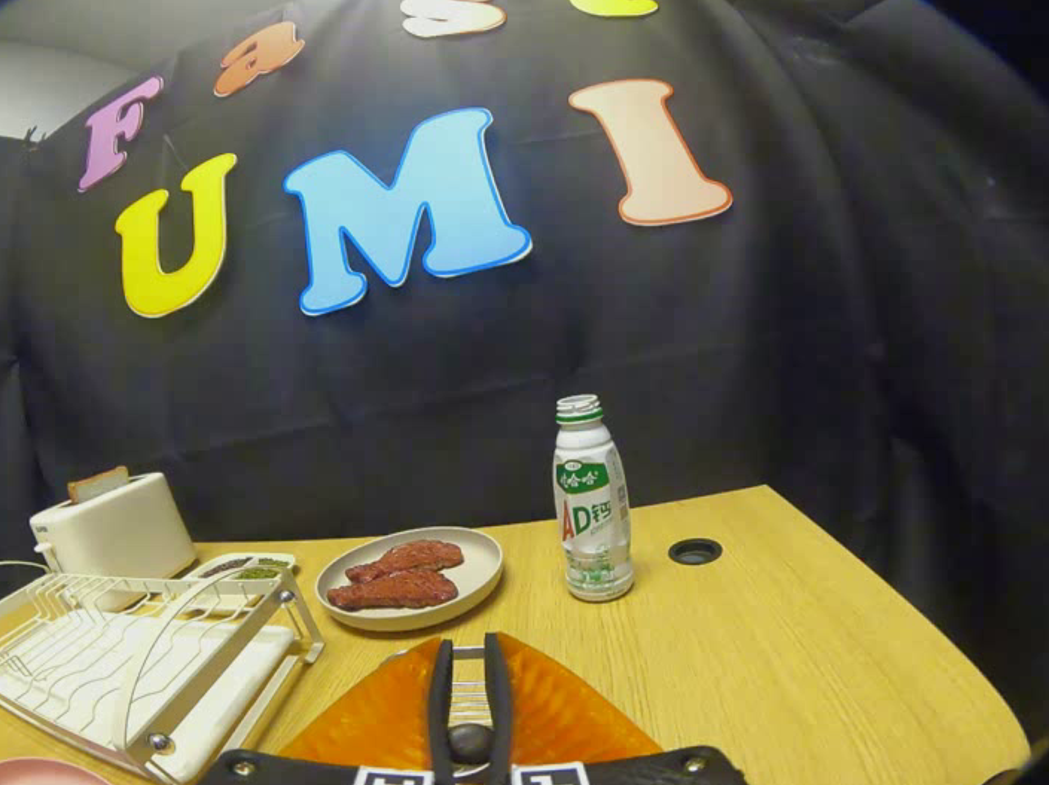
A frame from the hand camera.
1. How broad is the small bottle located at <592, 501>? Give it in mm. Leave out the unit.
58
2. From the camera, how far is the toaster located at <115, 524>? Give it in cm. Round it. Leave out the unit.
51
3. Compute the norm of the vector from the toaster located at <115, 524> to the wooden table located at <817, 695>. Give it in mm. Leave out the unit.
753
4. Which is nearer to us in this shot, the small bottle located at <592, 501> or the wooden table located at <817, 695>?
wooden table
